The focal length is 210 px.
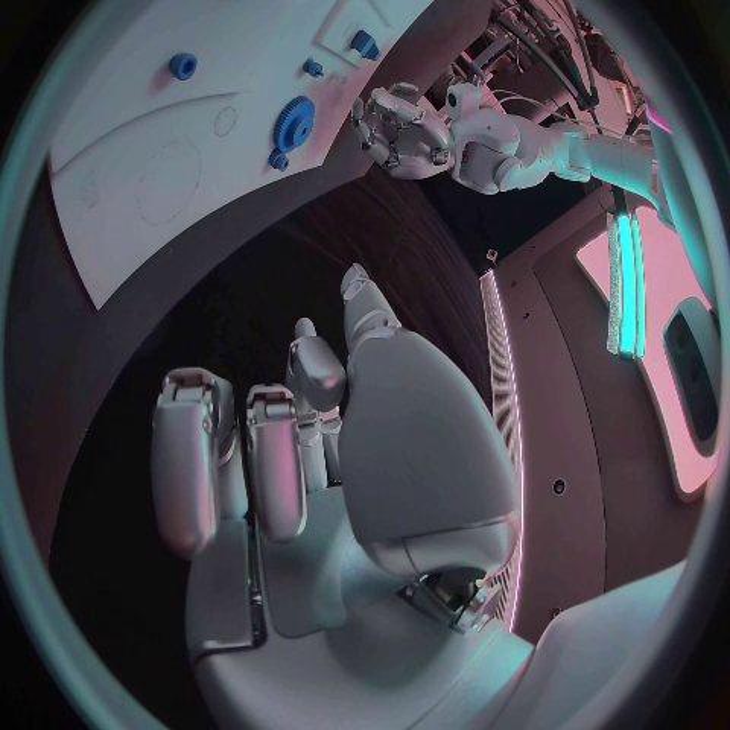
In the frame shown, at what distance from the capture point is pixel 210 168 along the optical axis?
0.429ft

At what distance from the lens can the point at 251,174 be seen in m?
0.19

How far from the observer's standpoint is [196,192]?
0.14 meters

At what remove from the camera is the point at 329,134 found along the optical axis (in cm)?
25.9

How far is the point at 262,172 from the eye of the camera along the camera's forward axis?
0.672 ft

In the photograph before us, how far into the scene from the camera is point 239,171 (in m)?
0.17

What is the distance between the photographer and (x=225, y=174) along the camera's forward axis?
15.4cm

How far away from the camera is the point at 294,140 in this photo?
0.18 meters
